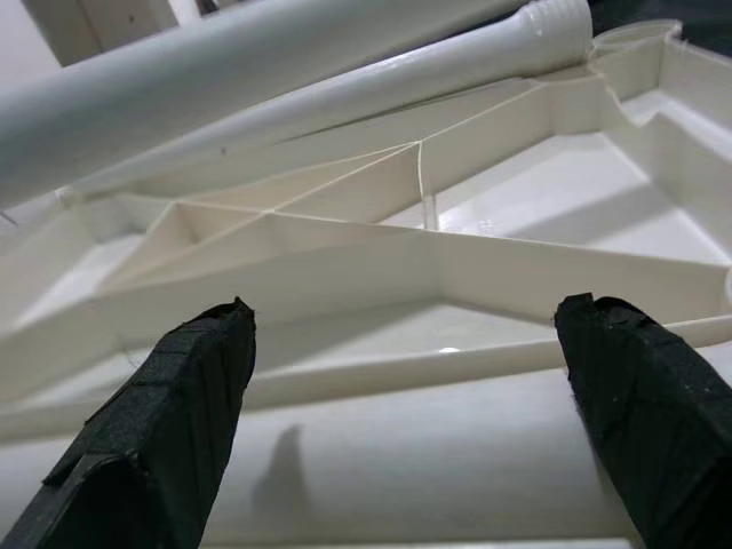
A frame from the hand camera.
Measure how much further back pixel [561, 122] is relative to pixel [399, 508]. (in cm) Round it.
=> about 16 centimeters
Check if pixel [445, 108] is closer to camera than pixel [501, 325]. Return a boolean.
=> false
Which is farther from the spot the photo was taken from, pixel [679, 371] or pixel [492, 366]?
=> pixel [492, 366]
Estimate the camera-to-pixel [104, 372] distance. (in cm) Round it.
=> about 21 centimeters
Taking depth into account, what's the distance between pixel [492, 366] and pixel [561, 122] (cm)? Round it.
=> about 20 centimeters
